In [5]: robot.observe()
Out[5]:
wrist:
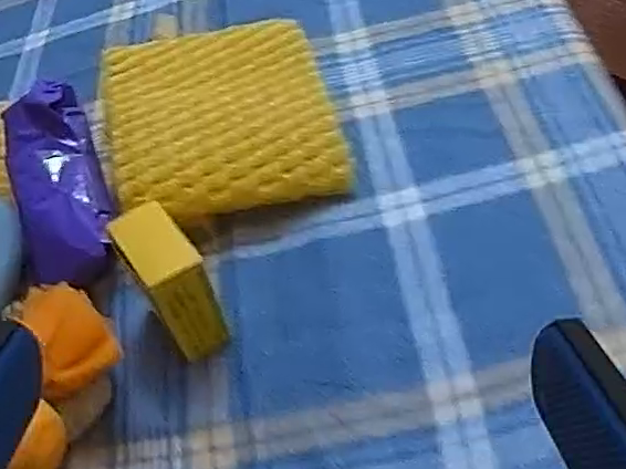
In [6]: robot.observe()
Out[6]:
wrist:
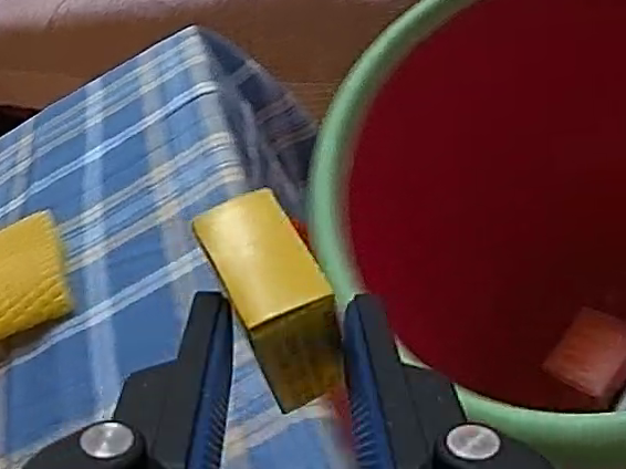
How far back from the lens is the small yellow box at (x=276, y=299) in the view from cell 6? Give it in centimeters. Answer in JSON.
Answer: {"value_cm": 11.1}
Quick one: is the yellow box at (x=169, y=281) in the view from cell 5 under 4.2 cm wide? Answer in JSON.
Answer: {"value": true}
